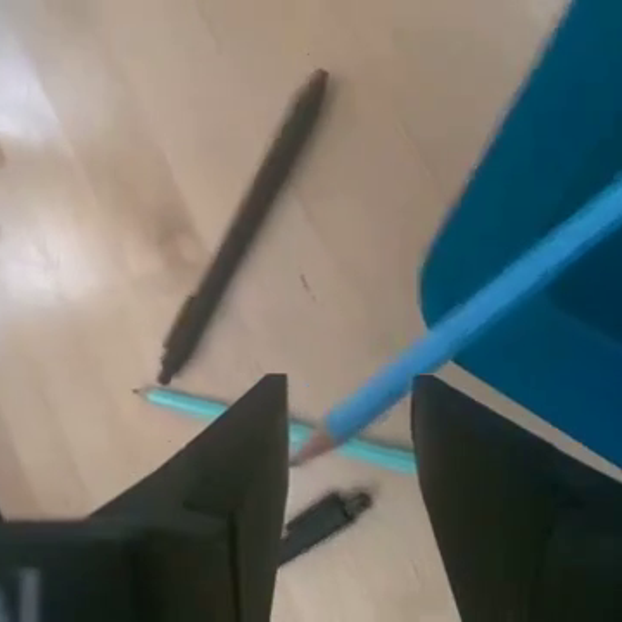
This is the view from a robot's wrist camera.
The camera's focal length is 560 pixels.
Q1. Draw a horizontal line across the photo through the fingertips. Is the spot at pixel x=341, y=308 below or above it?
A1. Above

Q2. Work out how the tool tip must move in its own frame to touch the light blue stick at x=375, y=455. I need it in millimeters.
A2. Right by 16 mm; down by 72 mm; forward by 85 mm

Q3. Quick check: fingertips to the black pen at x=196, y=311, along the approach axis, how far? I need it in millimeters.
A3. 132 mm

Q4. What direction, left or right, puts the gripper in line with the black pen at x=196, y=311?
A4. Left

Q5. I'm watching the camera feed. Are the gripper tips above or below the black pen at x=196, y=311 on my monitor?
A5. Below

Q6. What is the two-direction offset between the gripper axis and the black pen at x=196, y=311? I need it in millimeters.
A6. Left by 59 mm; down by 31 mm

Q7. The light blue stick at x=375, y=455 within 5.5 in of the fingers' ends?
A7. Yes

